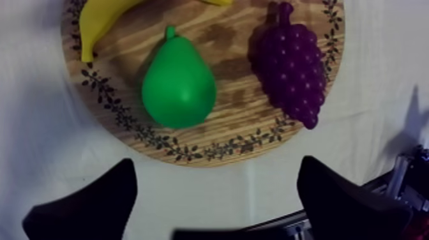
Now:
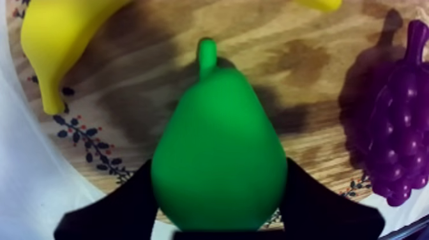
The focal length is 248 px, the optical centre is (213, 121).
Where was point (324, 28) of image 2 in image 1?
[229, 16]
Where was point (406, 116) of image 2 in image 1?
[283, 51]
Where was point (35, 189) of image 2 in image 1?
[50, 141]
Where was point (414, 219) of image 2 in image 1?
[363, 178]
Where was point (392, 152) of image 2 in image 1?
[283, 74]
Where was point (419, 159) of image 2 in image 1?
[303, 76]
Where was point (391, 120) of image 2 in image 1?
[277, 55]
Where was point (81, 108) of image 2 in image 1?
[100, 65]
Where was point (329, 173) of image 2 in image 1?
[255, 111]
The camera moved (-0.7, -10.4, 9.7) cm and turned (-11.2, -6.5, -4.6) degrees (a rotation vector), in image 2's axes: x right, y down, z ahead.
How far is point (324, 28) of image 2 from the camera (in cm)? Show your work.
Match in image 1: (229, 16)
Lens distortion: too large to triangulate
Depth by eye ≈ 12.0 cm
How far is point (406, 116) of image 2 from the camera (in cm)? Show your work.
Match in image 1: (283, 51)
Lens distortion: too large to triangulate
Depth by eye ≈ 10.6 cm
